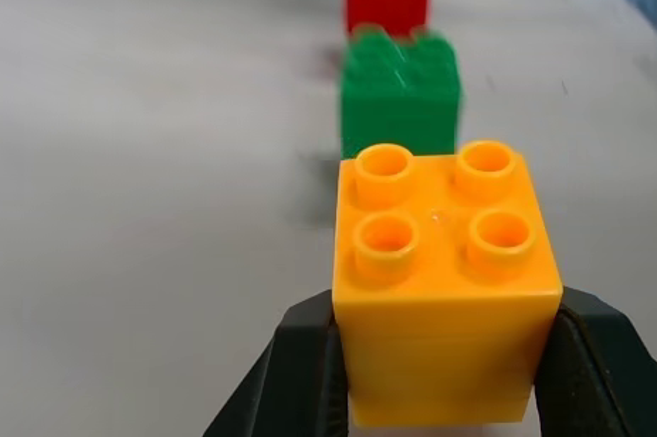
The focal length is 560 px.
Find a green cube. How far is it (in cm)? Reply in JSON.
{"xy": [400, 85], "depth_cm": 12.9}
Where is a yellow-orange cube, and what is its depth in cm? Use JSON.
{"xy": [447, 287], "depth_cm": 7.9}
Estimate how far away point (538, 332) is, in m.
0.083
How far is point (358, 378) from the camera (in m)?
0.090
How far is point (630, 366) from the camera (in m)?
0.068
